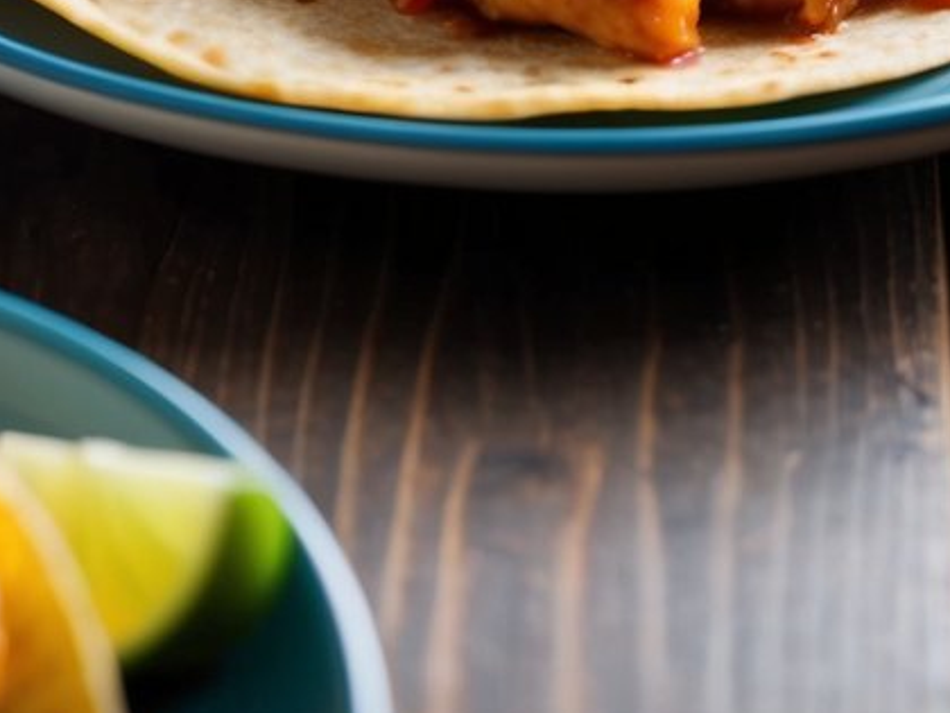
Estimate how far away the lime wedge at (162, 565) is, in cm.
118.2
